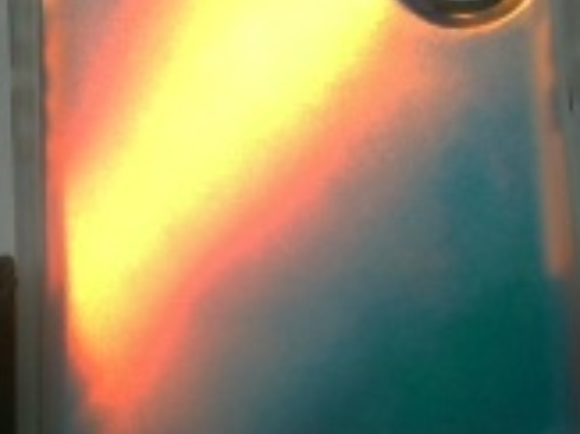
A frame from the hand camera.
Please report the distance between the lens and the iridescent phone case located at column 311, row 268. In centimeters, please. 9.0 centimeters
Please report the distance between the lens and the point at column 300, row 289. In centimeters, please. 8.9 centimeters
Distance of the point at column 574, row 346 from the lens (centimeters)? 9.0 centimeters
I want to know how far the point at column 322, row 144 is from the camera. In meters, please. 0.092 meters
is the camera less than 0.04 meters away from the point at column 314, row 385 No
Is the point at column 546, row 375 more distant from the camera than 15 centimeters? No
